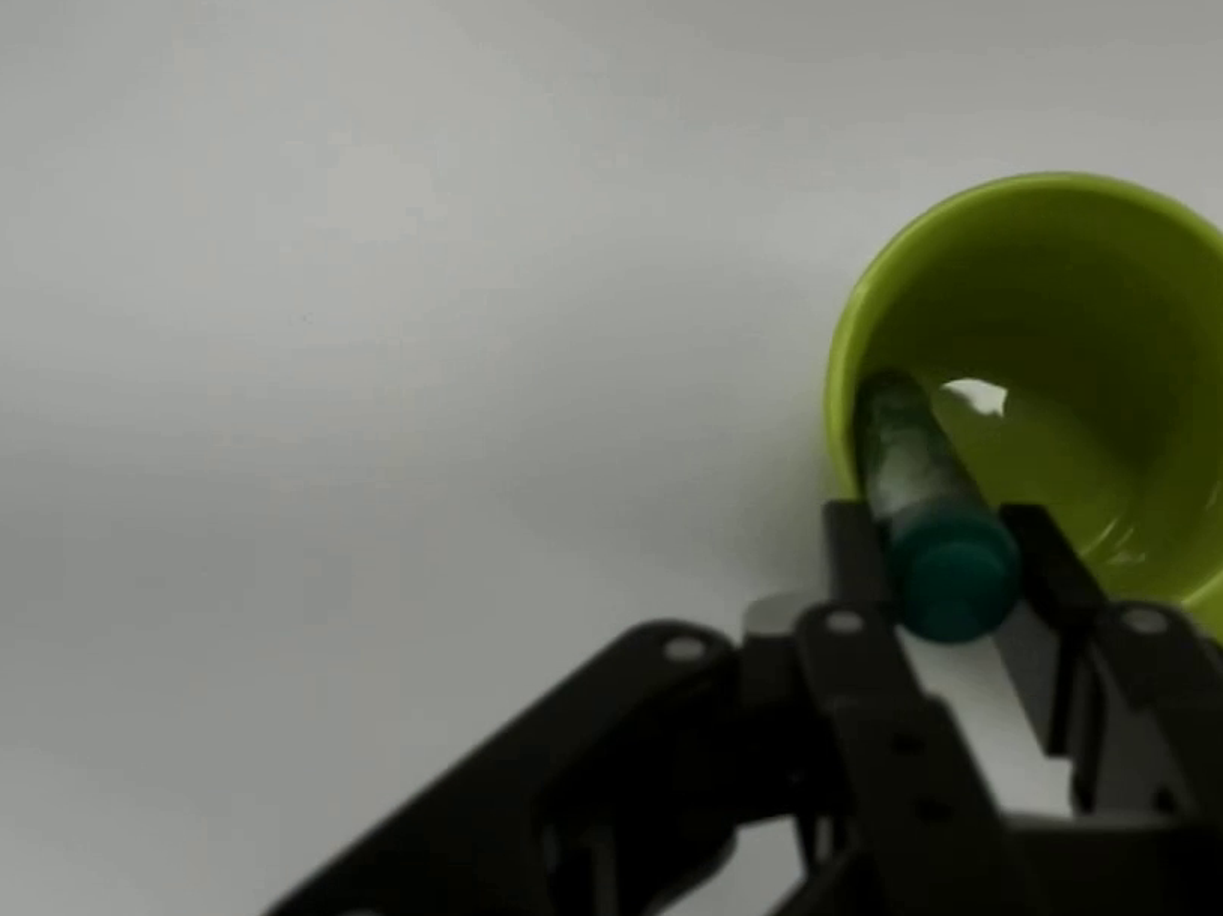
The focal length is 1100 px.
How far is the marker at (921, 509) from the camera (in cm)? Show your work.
Physical size ≈ 1.5 cm
Endpoints: (876, 522), (979, 494)
Apparent size = √((979 - 876)² + (522 - 494)²) = 107 px
Distance = focal length · physical size / apparent size = 1100 · 1.5 / 107 = 15.4 cm
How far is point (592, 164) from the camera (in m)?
0.31
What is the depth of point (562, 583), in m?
0.30
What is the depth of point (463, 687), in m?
0.30
